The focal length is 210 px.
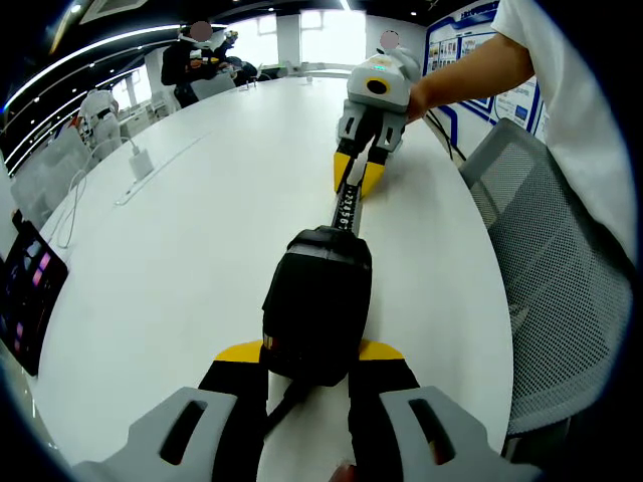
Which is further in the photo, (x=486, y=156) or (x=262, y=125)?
(x=262, y=125)

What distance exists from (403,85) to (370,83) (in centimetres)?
3.8

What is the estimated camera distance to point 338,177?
0.805ft

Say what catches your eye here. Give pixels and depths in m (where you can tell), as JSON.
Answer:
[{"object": "case", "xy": [316, 302], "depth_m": 0.076}, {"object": "dark tablet", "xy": [25, 291]}]

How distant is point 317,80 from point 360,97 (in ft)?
4.33

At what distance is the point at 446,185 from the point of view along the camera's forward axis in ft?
0.92

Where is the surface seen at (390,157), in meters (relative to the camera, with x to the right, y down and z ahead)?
(0.128, -0.151, 0.328)

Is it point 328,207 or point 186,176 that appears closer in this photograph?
point 328,207

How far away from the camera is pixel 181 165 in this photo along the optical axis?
324 mm

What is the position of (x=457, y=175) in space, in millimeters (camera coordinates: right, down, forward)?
(258, -127, 308)

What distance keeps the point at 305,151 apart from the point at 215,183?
157 mm

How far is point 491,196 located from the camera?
27.5 cm

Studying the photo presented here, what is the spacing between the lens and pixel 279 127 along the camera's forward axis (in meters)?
0.42

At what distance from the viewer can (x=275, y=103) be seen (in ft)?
1.99

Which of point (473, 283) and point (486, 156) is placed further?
point (486, 156)

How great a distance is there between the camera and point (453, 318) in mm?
147

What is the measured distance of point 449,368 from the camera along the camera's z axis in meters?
0.12

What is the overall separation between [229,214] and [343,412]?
222mm
